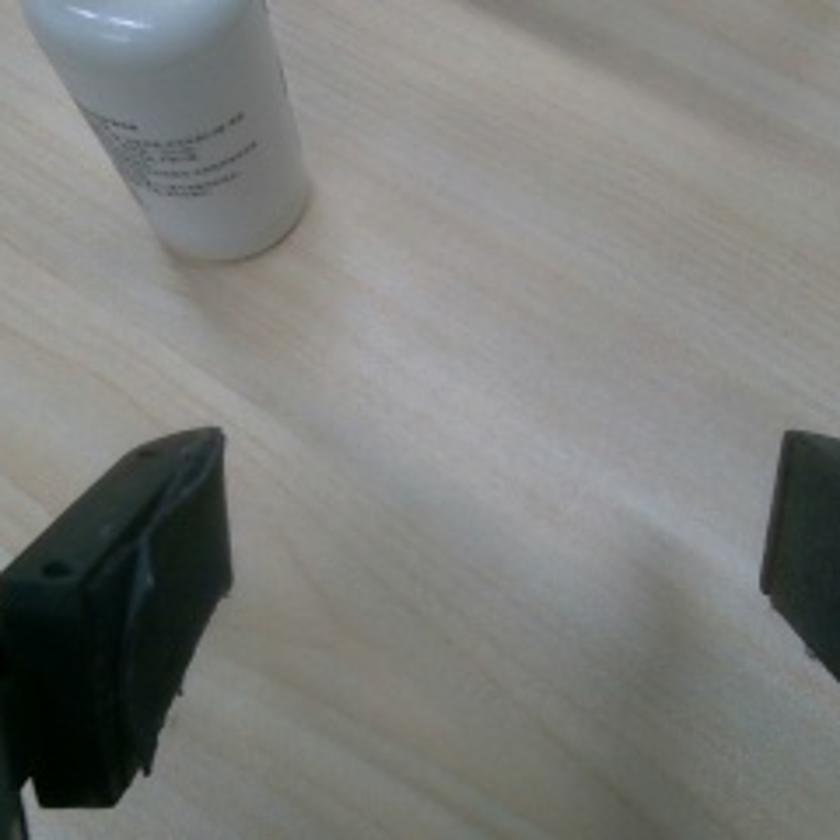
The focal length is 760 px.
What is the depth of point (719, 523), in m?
0.124
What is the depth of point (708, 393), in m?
0.130
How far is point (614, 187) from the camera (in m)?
0.142
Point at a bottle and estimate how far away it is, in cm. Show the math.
Pixel: (194, 134)
Edge pixels: (100, 138), (287, 93)
Size in the image = √((287 - 100)² + (138 - 93)²) = 192 px
Actual size ≈ 2.7 cm
Depth = focal length · actual size / size in the image = 760 · 2.7 / 192 = 10.7 cm
